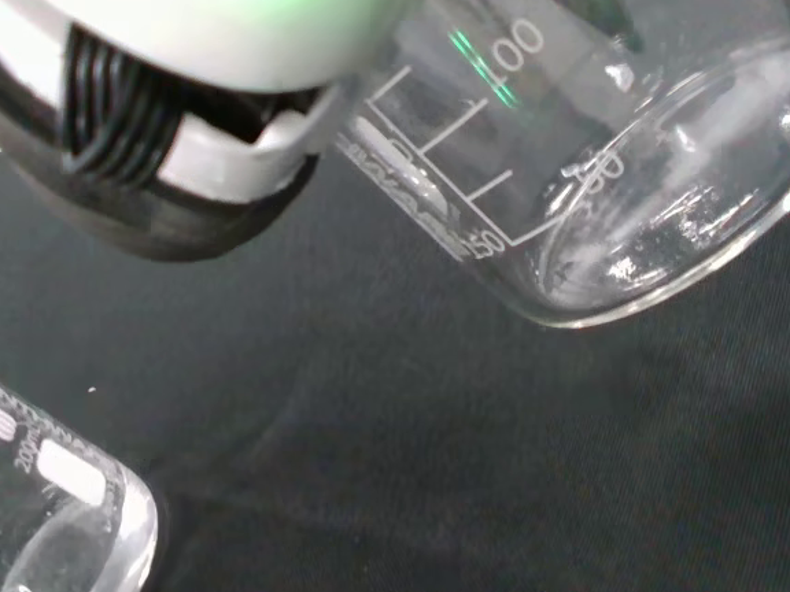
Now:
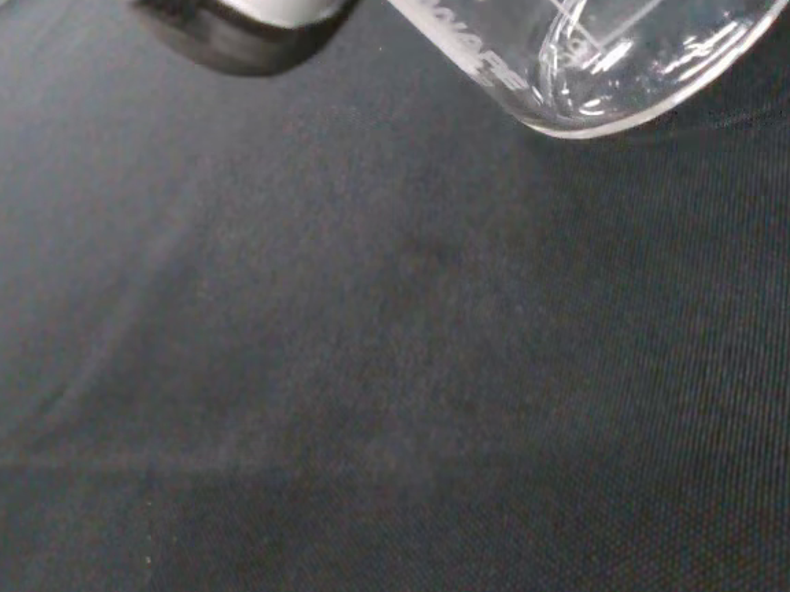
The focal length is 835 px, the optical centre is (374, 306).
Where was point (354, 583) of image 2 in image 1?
out of view
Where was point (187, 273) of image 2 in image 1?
[391, 333]
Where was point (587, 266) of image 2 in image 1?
out of view
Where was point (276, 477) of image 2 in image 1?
[509, 571]
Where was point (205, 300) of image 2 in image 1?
[413, 366]
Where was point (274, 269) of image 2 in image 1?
[491, 347]
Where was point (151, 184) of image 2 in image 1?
[344, 232]
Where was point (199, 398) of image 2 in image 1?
[414, 468]
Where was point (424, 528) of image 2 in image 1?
out of view
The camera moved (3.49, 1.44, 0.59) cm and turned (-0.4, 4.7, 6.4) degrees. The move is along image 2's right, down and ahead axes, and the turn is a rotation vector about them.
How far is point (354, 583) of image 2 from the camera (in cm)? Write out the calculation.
In image 1: out of view, so can't triangulate
Depth ≈ 12.8 cm
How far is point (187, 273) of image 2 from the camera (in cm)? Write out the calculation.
In image 1: (391, 333)
Lens distortion: small
Corrected for the turn = (391, 333) rotated by (0.4, -4.7, -6.4) degrees = (325, 329)
Parallax in x = 325 - 187 = 138 px
Pixels from centre = 325 - 374 = -49 px
Depth = (focal length × move right - pixels from centre × move ahead) / parallax = (835 × 3.49 - (-49) × 0.59) / 138 = (2914.15 - (-28.91)) / 138 = 2943.06 / 138 = 21.3 cm
